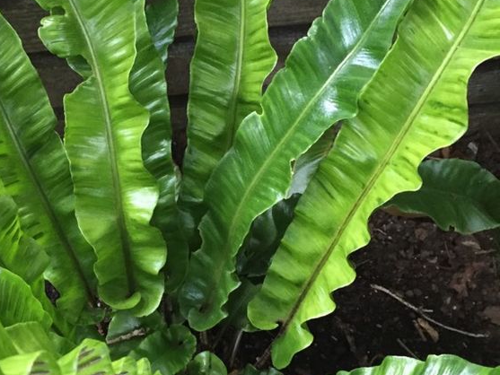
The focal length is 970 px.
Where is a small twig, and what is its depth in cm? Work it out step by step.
Location: (425, 314)
Opposite edges: (372, 286), (487, 337)
Size in the image = sqrt((487 - 372)^2 + (337 - 286)^2) = 126 px
Real size ≈ 11.1 cm
Distance from the camera = focal length * real size / size in the image = 970 * 11.1 / 126 = 85.5 cm
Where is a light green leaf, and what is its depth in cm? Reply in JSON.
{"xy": [316, 90], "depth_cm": 63.1}
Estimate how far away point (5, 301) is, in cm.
58.4
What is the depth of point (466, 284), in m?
0.880
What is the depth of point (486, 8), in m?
0.550
